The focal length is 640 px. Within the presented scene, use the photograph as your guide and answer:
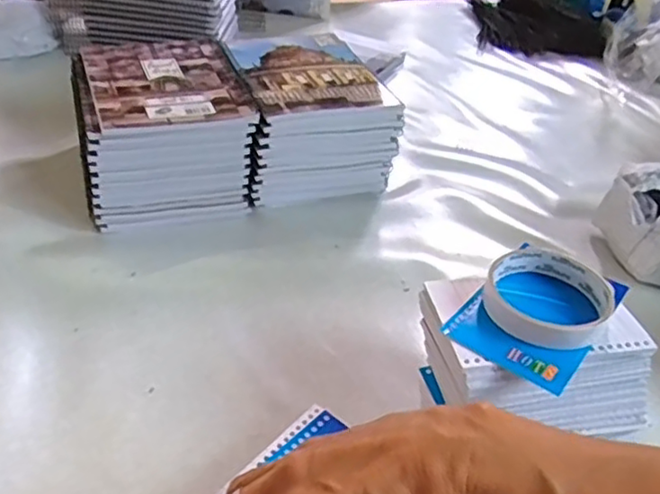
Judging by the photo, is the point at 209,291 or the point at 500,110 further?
the point at 500,110

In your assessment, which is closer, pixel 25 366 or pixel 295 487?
pixel 295 487

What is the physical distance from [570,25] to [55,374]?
1.03 meters

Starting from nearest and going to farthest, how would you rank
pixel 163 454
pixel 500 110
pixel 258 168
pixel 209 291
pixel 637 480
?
pixel 637 480
pixel 163 454
pixel 209 291
pixel 258 168
pixel 500 110

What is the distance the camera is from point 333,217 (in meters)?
0.69

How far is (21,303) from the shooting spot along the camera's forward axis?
0.54m

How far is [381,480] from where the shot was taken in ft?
0.95

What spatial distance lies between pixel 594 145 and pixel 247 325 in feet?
2.04

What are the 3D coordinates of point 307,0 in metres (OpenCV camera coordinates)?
(-0.043, -0.462, 1.191)

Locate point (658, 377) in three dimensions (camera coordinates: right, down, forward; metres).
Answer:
(0.280, 0.111, 0.541)

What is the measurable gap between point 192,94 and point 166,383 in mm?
299

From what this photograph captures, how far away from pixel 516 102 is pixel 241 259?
1.949ft

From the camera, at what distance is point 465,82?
3.545 feet

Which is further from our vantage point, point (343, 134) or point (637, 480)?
point (343, 134)

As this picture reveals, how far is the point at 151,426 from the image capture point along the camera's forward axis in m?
0.47

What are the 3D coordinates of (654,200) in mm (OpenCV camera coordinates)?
(311, -44, 609)

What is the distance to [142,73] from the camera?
2.214 ft

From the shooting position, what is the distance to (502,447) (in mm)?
292

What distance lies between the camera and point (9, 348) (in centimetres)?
50.3

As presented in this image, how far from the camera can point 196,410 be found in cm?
48.1

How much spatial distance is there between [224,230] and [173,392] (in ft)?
0.71

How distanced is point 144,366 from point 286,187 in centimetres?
26.0

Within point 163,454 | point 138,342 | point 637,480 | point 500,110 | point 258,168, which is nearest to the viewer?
point 637,480
